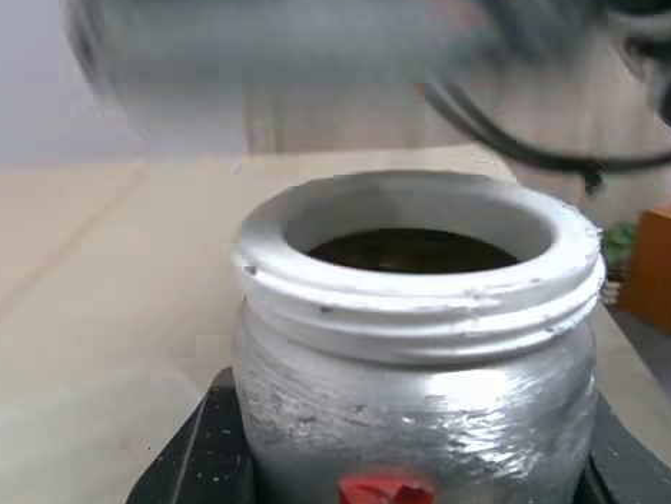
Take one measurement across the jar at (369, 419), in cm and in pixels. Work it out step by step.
Actual size ≈ 3.9 cm
Endpoints: (243, 419), (591, 419)
Size in pixels = 591 − 243 = 348 px
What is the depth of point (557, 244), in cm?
6.1
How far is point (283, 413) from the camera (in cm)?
6.1
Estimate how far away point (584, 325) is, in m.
0.062
